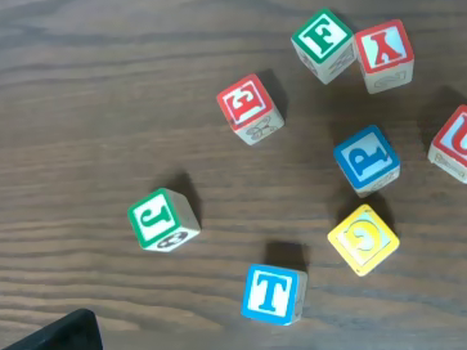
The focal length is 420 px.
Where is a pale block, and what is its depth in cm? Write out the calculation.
Location: (161, 216)
Endpoints: (136, 234), (190, 207)
Apparent size = √((190 - 136)² + (234 - 207)²) = 60 px
Actual size ≈ 3.8 cm
Distance from the camera = focal length × actual size / apparent size = 420 × 3.8 / 60 = 26.6 cm
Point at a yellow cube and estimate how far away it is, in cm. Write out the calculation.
Location: (364, 239)
Endpoints: (345, 219), (381, 261)
Apparent size = √((381 - 345)² + (261 - 219)²) = 55 px
Actual size ≈ 3.0 cm
Distance from the camera = focal length × actual size / apparent size = 420 × 3.0 / 55 = 22.9 cm
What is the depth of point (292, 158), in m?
0.284
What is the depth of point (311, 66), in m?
0.273
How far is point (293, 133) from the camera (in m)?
0.287
